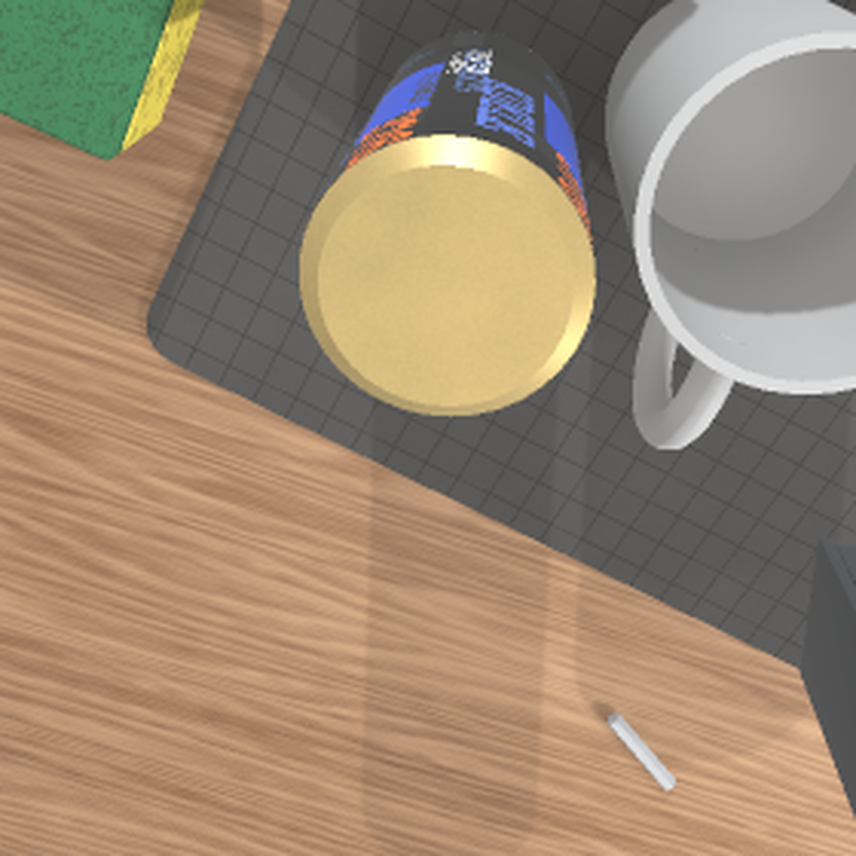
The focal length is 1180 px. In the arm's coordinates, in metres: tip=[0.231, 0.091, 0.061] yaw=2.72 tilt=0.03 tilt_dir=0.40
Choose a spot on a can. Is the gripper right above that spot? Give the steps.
Can: at (453, 233)
Spot straight below the gripper: (444, 298)
Error right in the image ≈ 0.002 m
Error up in the image ≈ 0.012 m
Image right, in the arm's axes = (cos(yaw), sin(yaw)) = (cos(2.72), sin(2.72)) = (-0.912, 0.409)
Image up, in the arm's axes = (-sin(yaw), cos(yaw)) = (-0.409, -0.912)
Move = error right * image right + error up * image up = 0.002 * (-0.912, 0.409) + 0.012 * (-0.409, -0.912) = (-0.007, -0.010) m
New position = tip + move = (0.231, 0.091) + (-0.007, -0.010) = (0.224, 0.081) m
Distance to move = sqrt((-0.007)^2 + (-0.010)^2) = 0.012 m
Lined up (within 0.02 m)? 0.012 < 0.02, so yes
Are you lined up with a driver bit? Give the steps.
Driver bit: at (640, 750)
Spot straight below the gripper: (444, 298)
Error right in the image ≈ 0.061 m
Error up in the image ≈ -0.215 m
Image right, in the arm's axes = (cos(yaw), sin(yaw)) = (cos(2.72), sin(2.72)) = (-0.912, 0.409)
Image up, in the arm's axes = (-sin(yaw), cos(yaw)) = (-0.409, -0.912)
Move = error right * image right + error up * image up = 0.061 * (-0.912, 0.409) + (-0.215) * (-0.409, -0.912) = (0.032, 0.221) m
New position = tip + move = (0.231, 0.091) + (0.032, 0.221) = (0.263, 0.312) m
Distance to move = sqrt(0.032^2 + 0.221^2) = 0.223 m
Lined up (within 0.02 m)? 0.223 >= 0.02, so no
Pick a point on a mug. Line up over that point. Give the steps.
Mug: at (796, 200)
Spot straight below the gripper: (444, 298)
Error right in the image ≈ 0.091 m
Error up in the image ≈ -0.016 m, ignoring height (the point only appears above the landing spot because of the viewpoint)
Image right, in the arm's axes = (cos(yaw), sin(yaw)) = (cos(2.72), sin(2.72)) = (-0.912, 0.409)
Image up, in the arm's axes = (-sin(yaw), cos(yaw)) = (-0.409, -0.912)
Move = error right * image right + error up * image up = 0.091 * (-0.912, 0.409) + (-0.016) * (-0.409, -0.912) = (-0.076, 0.052) m
New position = tip + move = (0.231, 0.091) + (-0.076, 0.052) = (0.155, 0.143) m
Distance to move = sqrt((-0.076)^2 + 0.052^2) = 0.092 m
Lined up before the move (within 0.02 m)? 0.092 >= 0.02, so no
